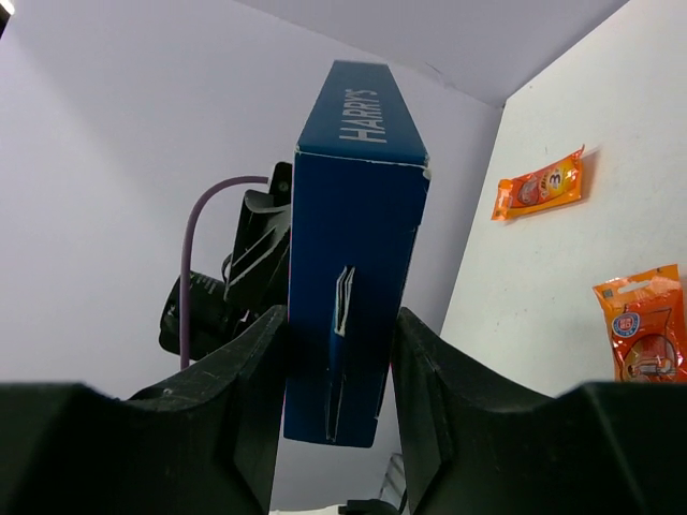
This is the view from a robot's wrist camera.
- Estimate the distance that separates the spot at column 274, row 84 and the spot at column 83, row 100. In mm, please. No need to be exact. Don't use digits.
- three hundred forty-three millimetres
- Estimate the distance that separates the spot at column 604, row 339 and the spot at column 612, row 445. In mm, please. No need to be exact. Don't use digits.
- four hundred fifty-six millimetres
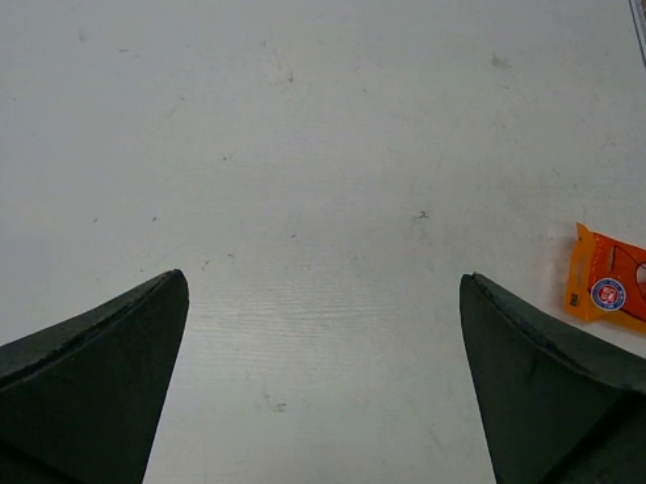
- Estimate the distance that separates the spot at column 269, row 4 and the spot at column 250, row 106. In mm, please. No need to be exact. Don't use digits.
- one hundred ten millimetres
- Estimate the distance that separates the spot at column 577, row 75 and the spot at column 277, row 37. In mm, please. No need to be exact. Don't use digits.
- two hundred seventy-nine millimetres
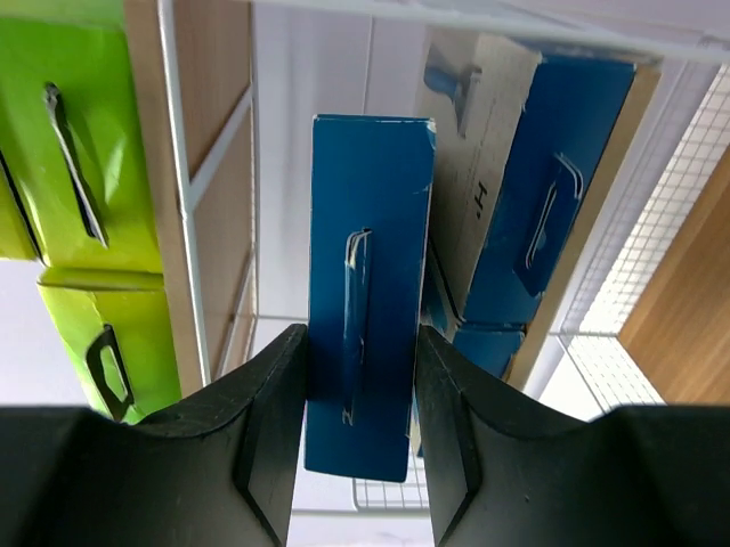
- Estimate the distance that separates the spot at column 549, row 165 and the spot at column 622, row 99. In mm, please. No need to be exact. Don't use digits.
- thirty millimetres
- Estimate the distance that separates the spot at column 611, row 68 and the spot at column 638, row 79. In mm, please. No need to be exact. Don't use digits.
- eleven millimetres
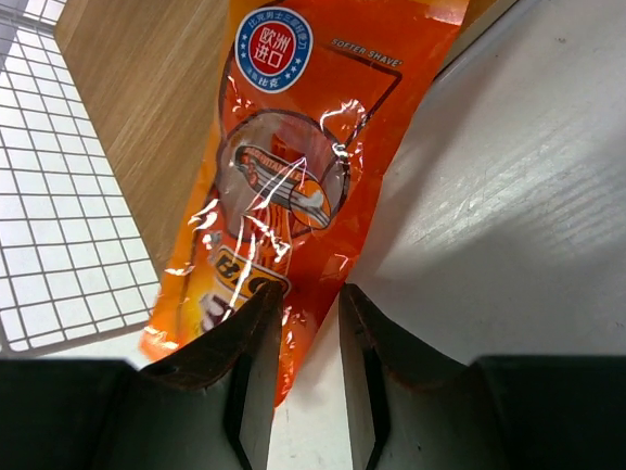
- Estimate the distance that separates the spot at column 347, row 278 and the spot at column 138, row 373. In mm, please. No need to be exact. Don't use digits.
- one hundred twenty-four millimetres
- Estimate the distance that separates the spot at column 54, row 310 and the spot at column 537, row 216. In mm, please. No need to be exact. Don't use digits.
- one hundred seventy-seven millimetres
